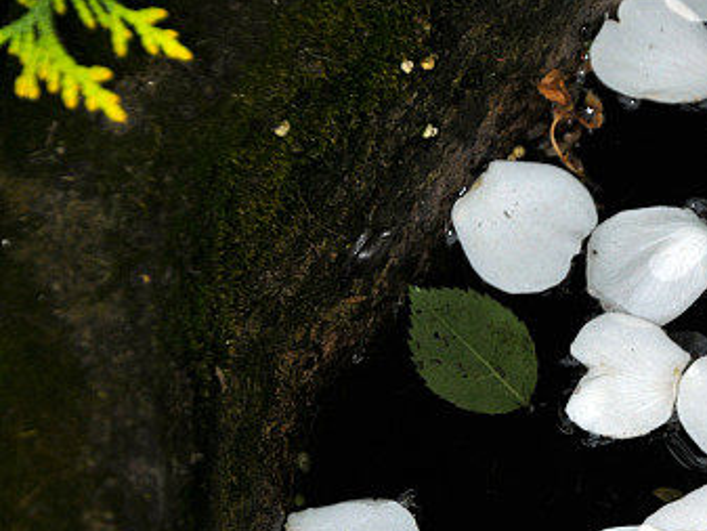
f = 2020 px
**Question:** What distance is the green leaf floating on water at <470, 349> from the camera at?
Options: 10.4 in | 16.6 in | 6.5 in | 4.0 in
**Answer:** 16.6 in

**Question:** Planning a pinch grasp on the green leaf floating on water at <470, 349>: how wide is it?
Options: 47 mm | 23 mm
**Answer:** 23 mm

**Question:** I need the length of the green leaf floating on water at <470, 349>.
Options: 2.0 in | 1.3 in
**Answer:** 1.3 in

